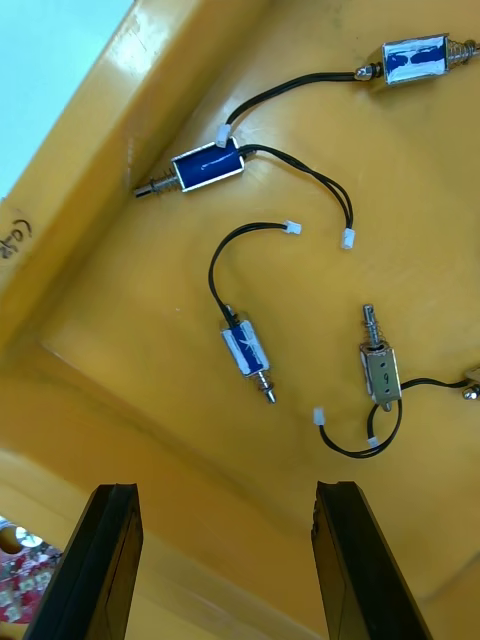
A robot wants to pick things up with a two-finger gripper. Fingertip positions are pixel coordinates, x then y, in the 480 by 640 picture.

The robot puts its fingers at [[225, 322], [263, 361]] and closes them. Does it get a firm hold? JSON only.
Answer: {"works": false, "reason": "too_narrow"}

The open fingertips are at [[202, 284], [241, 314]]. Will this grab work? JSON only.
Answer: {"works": false, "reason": "too_narrow"}

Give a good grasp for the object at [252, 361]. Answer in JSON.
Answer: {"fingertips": [[198, 331], [264, 300]]}

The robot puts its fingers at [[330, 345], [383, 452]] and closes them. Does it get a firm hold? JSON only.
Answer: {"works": false, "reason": "slips"}

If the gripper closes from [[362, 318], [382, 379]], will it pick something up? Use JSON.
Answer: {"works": false, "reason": "too_narrow"}

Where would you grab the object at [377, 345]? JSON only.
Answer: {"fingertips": [[338, 358], [407, 340]]}

